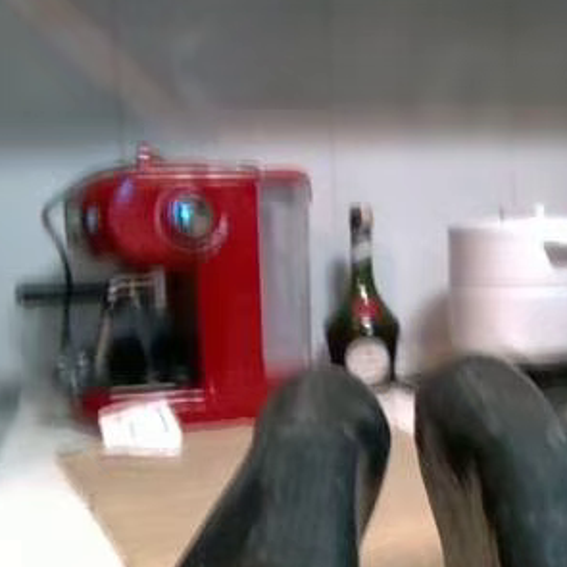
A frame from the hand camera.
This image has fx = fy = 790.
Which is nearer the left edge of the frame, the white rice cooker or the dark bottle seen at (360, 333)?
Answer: the dark bottle
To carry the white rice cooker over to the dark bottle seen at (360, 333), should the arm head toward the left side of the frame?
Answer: yes
